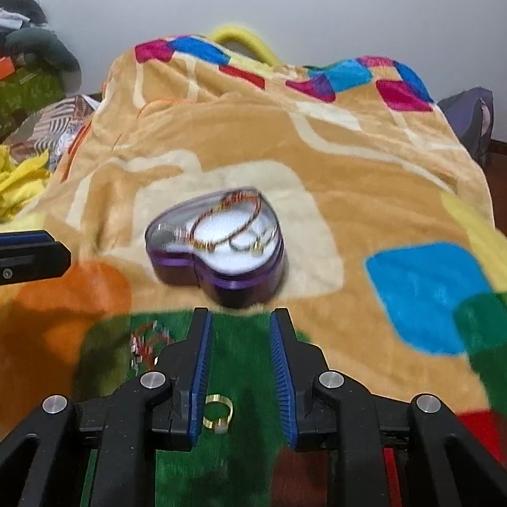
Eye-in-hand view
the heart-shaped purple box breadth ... 9.3 cm.
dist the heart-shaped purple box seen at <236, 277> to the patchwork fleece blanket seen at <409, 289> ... 12.4 cm.
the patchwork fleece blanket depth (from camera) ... 20.2 cm.
